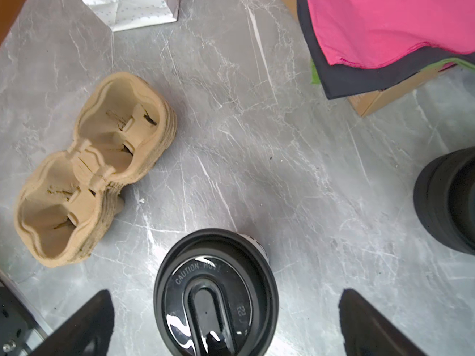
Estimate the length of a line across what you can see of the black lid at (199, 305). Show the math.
Actual span ≈ 8.4 cm
Edges: (154, 310), (277, 297)
Apparent span = √((277 - 154)² + (310 - 297)²) = 124 px
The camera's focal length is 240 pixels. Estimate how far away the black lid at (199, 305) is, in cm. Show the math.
Depth = focal length × actual span / apparent span = 240 × 8.4 / 124 = 16.3 cm
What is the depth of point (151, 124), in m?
0.303
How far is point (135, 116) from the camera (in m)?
0.312
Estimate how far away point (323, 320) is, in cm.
24.5
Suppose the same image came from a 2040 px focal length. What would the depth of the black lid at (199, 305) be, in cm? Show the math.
Depth = focal length × actual span / apparent span = 2040 × 8.4 / 124 = 138.2 cm
